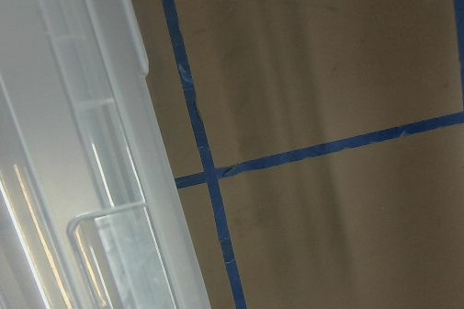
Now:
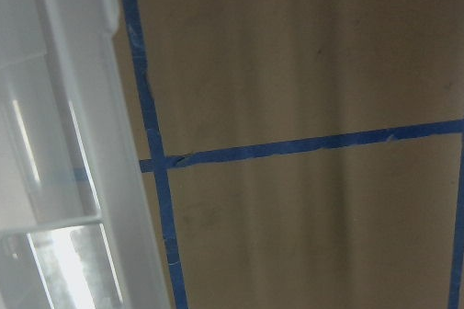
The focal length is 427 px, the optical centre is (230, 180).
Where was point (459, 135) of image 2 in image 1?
[462, 125]
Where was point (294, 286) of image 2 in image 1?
[336, 273]
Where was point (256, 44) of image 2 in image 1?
[282, 69]
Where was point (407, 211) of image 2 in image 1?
[427, 196]
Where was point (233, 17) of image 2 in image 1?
[262, 50]
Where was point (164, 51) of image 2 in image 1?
[208, 82]
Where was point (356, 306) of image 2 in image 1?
[393, 288]
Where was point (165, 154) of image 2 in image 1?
[215, 167]
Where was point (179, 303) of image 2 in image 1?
[237, 298]
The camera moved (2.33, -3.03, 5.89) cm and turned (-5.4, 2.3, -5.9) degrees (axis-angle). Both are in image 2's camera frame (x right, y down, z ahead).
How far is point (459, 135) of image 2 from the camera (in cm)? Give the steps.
In image 1: (462, 125)
Lens distortion: small
Corrected for the turn = (462, 125) rotated by (5.4, -2.3, 5.9) degrees = (450, 108)
Parallax in y = 108 - 135 = -27 px
Pixels from centre = 108 - 180 = -72 px
Depth = (focal length * move down - pixels from centre * move ahead) / parallax = (427 * (-3.03) - (-72) * 5.89) / (-27) = (-1293.81 - (-424.08)) / (-27) = -869.73 / (-27) = 32.2 cm
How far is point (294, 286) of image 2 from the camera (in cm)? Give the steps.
In image 1: (336, 273)
Lens distortion: small
Corrected for the turn = (336, 273) rotated by (5.4, -2.3, 5.9) degrees = (309, 240)
Parallax in y = 240 - 286 = -46 px
Pixels from centre = 240 - 180 = 60 px
Depth = (focal length * move down - pixels from centre * move ahead) / parallax = (427 * (-3.03) - 60 * 5.89) / (-46) = (-1293.81 - 353.4) / (-46) = -1647.21 / (-46) = 35.8 cm
